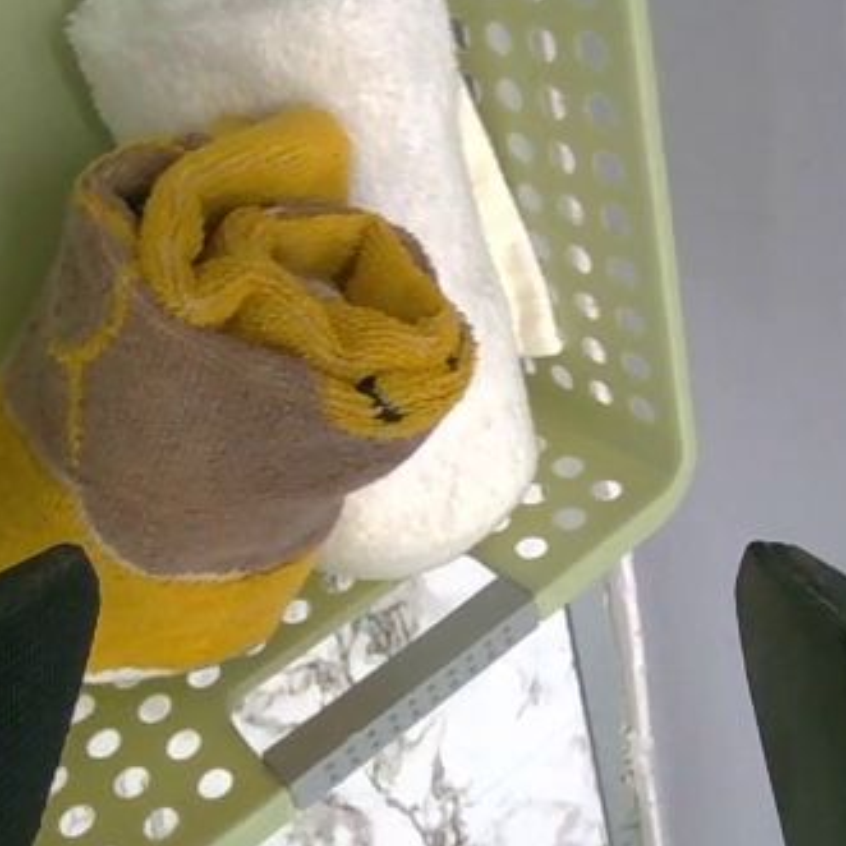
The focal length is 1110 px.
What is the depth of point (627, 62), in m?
0.247
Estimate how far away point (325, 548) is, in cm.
28.0
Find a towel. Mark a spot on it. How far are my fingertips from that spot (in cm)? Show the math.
Where the fingertips would meet: pixel (405, 551), depth ~ 14.9 cm
Towel: pixel (244, 361), depth ~ 17.6 cm
Ahead = object depth - fingertip depth = 17.6 - 14.9 = 2.7 cm
Right of the fingertips ~ -2.7 cm
Down from the fingertips ~ -2.7 cm
Straight-line distance = sqrt(ahead**2 + right**2 + down**2) = sqrt(2.7**2 + (-2.7)**2 + (-2.7)**2) = 4.7 cm
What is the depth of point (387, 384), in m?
0.180
